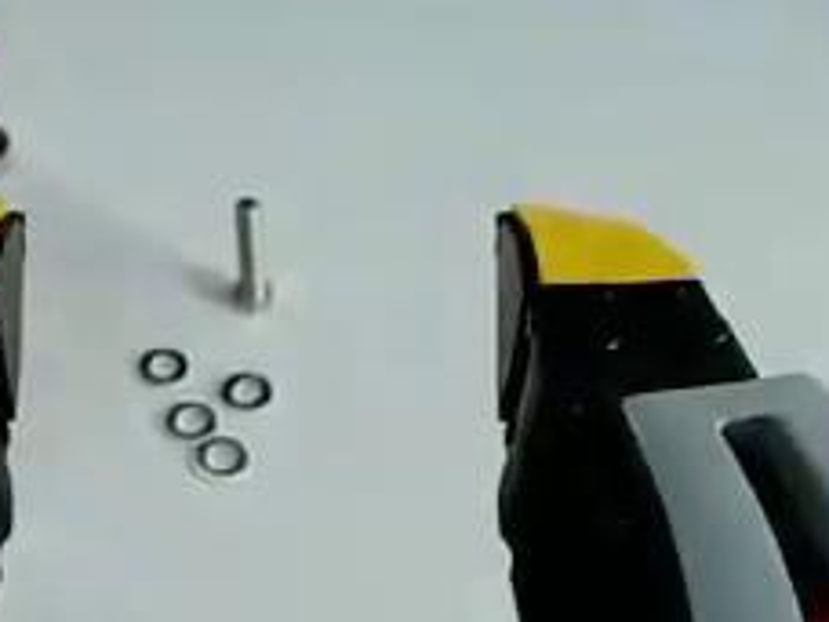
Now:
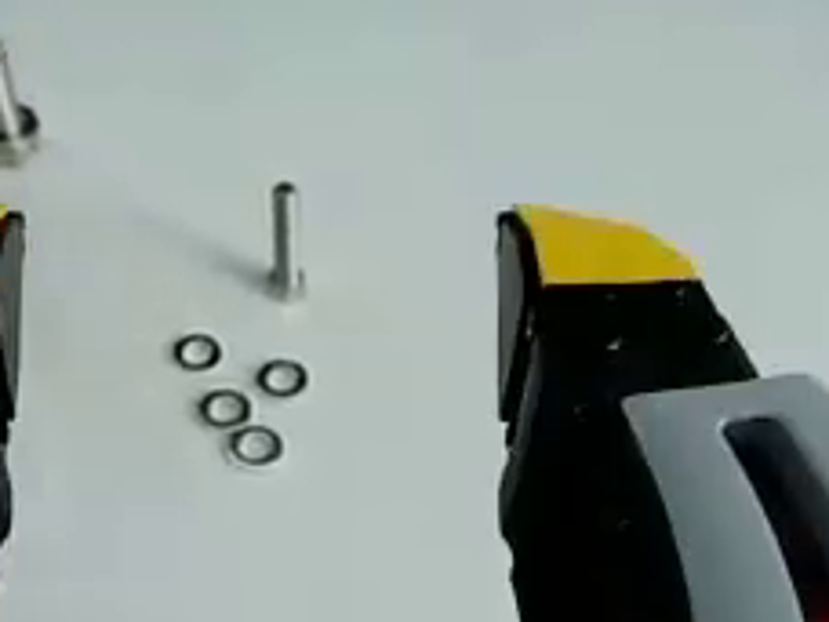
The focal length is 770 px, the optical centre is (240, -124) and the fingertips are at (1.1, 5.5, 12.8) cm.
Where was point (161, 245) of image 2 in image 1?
[130, 259]
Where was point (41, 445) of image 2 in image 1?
[29, 453]
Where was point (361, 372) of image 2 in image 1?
[328, 384]
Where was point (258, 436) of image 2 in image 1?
[224, 447]
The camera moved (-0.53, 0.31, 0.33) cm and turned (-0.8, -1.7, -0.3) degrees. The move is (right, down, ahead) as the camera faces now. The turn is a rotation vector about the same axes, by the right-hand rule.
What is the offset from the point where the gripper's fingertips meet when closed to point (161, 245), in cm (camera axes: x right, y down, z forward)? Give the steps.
Match in image 1: (130, 259)
Lens distortion: too large to triangulate
Depth by eye ≈ 31.5 cm
Right of the camera ≈ -3.5 cm
Down from the camera ≈ 16.5 cm
Offset = (right, down, depth) − fingertips = (-3.5, 16.5, 31.5) − (1.1, 5.5, 12.8) = (-4.6, 11.0, 18.7) cm
Is that point where the fingertips would close? no
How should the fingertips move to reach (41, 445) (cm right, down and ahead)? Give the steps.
Match in image 1: (29, 453)
Lens distortion: too large to triangulate
Depth by eye ≈ 21.5 cm
Right of the camera ≈ -7.2 cm
Down from the camera ≈ 20.6 cm
Offset = (right, down, depth) − fingertips = (-7.2, 20.6, 21.5) − (1.1, 5.5, 12.8) = (-8.3, 15.1, 8.7) cm
Is that point where the fingertips would close? no
